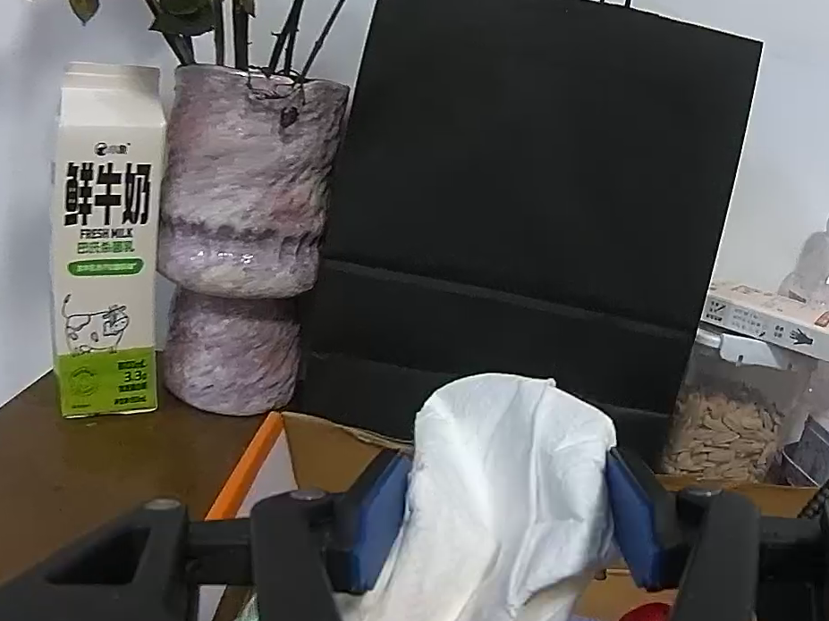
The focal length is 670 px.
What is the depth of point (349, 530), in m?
0.10
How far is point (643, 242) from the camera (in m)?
0.43
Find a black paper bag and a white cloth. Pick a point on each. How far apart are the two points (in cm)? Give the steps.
Black paper bag: at (533, 177), depth ≈ 42.0 cm
White cloth: at (503, 536), depth ≈ 13.3 cm
Difference across the image ≈ 12.8 cm
Depth difference = 42.0 − 13.3 = 28.7 cm
Straight-line distance = √(difference across the image² + depth difference²) = √(12.8² + 28.7²) = 31.4 cm
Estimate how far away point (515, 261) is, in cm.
43.2
